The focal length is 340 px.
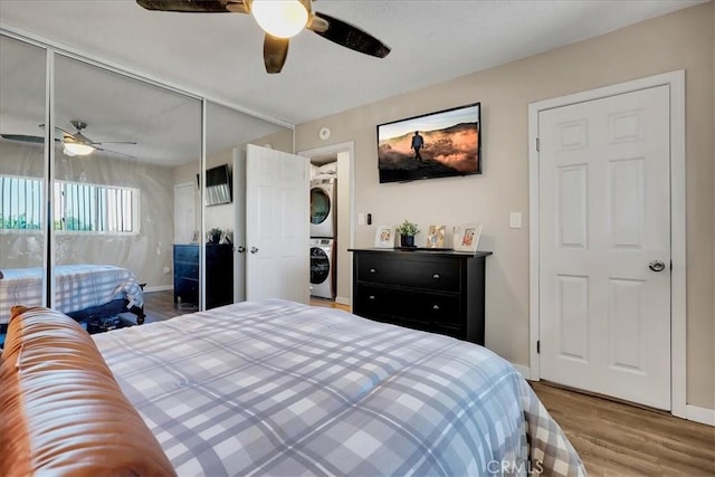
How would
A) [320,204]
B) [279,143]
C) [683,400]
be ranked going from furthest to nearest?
[320,204] > [279,143] > [683,400]

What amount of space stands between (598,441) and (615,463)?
0.58 ft

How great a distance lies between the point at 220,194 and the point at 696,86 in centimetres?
369

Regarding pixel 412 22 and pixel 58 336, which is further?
pixel 412 22

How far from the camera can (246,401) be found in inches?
32.6

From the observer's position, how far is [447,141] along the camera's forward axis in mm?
2979

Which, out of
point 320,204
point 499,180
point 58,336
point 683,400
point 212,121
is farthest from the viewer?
point 320,204

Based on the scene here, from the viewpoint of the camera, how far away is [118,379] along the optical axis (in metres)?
0.95

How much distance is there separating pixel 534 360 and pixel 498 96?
81.9 inches

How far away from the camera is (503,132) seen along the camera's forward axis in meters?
2.74

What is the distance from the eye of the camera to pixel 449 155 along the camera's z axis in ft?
9.73

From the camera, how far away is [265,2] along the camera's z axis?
1453 mm

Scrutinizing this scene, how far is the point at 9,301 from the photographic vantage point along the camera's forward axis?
2.20 meters

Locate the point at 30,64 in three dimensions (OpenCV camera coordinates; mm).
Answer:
(-2195, -1170, 2297)

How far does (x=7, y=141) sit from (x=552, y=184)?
3.68 meters

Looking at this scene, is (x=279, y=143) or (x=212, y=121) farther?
(x=279, y=143)

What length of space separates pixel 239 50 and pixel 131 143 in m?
1.22

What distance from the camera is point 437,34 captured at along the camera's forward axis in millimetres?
2311

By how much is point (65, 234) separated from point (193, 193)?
1.03m

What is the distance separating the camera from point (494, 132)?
9.12ft

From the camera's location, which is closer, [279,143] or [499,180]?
[499,180]

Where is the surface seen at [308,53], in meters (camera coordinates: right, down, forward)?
(-0.36, -1.39, 2.55)

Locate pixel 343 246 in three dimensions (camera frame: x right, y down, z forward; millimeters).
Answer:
(-213, 119, 5219)
